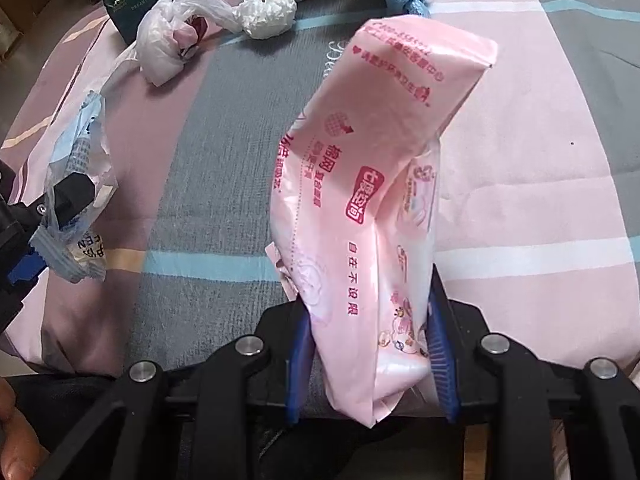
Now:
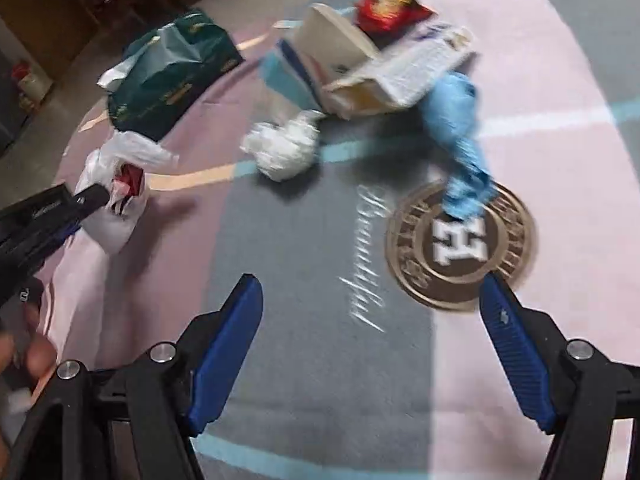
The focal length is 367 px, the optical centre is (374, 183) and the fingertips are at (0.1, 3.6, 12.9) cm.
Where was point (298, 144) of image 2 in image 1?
[282, 6]
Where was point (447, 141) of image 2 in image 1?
[404, 1]
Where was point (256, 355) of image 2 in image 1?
[224, 171]
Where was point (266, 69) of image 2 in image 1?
out of view
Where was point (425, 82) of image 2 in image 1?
out of view
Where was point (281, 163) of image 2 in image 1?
[266, 18]
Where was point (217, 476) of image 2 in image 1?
[175, 291]
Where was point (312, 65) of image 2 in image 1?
out of view
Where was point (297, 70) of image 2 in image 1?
out of view
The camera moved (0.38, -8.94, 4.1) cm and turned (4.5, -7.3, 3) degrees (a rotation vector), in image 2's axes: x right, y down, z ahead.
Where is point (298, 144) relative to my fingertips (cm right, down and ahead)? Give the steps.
Same point in image 1: (282, 6)
Lens distortion: too large to triangulate
Depth by eye ≈ 23.8 cm
Right of the camera = (x - centre x) * depth / focal length = (298 - 374) * 23.8 / 367 = -4.9 cm
Down from the camera = (y - centre y) * depth / focal length = (144 - 183) * 23.8 / 367 = -2.5 cm
From the fingertips = (right, down, depth) - fingertips = (-4.9, -2.5, 23.8) - (0.1, 3.6, 12.9) = (-5.0, -6.1, 10.9) cm
Between the fingers? no
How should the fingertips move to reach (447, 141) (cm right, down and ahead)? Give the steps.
Same point in image 1: (404, 1)
Lens distortion: too large to triangulate
Depth by eye ≈ 20.5 cm
Right of the camera = (x - centre x) * depth / focal length = (447 - 374) * 20.5 / 367 = 4.1 cm
Down from the camera = (y - centre y) * depth / focal length = (141 - 183) * 20.5 / 367 = -2.3 cm
From the fingertips = (right, down, depth) - fingertips = (4.1, -2.3, 20.5) - (0.1, 3.6, 12.9) = (4.0, -5.9, 7.6) cm
Between the fingers? no
